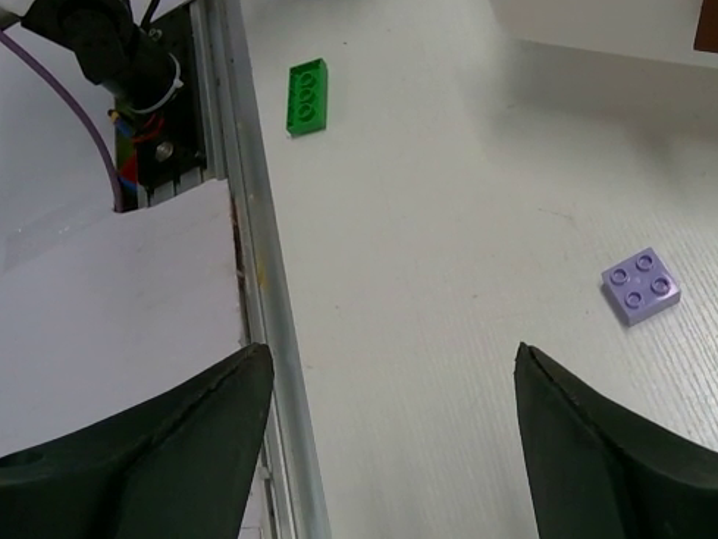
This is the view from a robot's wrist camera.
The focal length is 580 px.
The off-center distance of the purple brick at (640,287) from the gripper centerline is 5.2 in right.
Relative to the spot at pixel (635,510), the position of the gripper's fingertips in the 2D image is higher.
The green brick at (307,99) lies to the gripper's left.
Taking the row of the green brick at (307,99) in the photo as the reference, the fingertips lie below it.
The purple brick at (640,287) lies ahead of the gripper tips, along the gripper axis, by 5.0 in.
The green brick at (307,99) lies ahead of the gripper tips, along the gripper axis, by 13.6 in.
